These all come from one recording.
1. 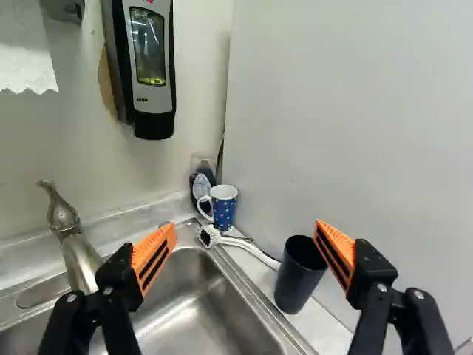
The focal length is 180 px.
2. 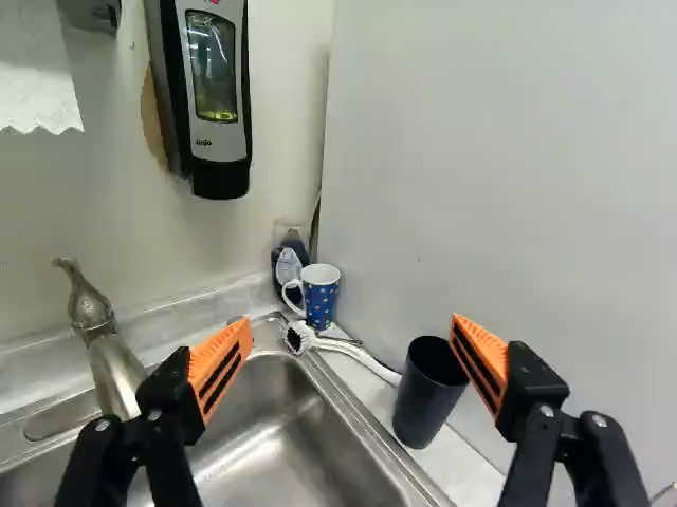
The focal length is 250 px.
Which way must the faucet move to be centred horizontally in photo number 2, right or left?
Right.
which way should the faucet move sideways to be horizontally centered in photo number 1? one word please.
Right.
